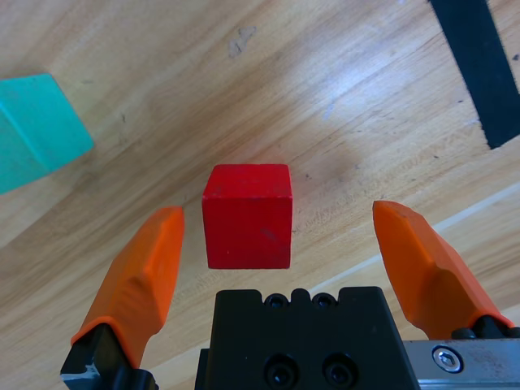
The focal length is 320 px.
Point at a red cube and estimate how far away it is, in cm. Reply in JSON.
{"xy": [248, 214], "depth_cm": 14.1}
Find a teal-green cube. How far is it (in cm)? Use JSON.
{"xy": [36, 131], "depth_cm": 13.6}
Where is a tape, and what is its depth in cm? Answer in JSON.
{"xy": [479, 66], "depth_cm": 14.9}
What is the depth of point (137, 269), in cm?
9.6
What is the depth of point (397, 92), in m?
0.155
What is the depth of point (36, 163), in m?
0.132
